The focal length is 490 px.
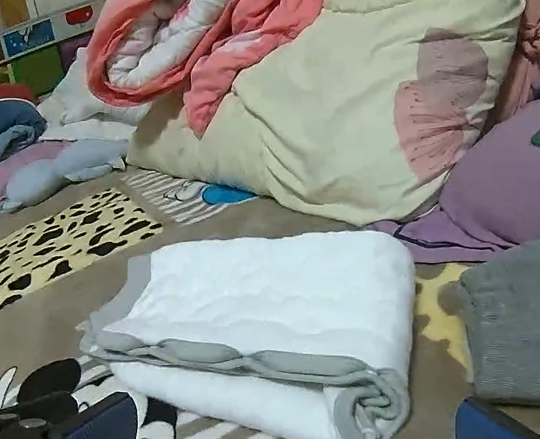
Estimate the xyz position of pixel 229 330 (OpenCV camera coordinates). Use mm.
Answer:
(-24, 65, 278)

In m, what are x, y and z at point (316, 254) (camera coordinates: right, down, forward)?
(0.032, 0.024, 0.328)

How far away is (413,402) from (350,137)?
28.0 cm

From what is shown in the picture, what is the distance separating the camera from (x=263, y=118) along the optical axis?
1.772ft

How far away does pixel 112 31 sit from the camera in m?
0.65

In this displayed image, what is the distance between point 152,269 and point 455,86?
346mm

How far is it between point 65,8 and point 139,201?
112.7 centimetres

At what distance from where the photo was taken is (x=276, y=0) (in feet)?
2.02

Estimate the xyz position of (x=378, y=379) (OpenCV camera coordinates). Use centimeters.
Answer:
(5.4, 7.9, 22.8)

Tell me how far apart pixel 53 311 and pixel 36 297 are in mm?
58

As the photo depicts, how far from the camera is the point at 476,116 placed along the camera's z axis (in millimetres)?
469

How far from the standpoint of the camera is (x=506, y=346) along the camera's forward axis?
0.753 ft

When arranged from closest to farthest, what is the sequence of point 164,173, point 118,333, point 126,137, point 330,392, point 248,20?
point 330,392 < point 118,333 < point 248,20 < point 164,173 < point 126,137

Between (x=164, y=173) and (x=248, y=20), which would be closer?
(x=248, y=20)

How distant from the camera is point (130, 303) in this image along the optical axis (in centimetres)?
35.2

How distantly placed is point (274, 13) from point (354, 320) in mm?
481

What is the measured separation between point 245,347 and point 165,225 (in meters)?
0.34

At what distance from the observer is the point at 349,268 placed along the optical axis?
1.004 feet

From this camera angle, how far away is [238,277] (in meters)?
0.33

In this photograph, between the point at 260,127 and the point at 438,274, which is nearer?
the point at 438,274

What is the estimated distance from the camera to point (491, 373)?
223mm

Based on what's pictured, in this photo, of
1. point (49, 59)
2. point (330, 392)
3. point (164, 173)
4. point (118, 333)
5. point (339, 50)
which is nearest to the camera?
point (330, 392)

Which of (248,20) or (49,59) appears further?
(49,59)
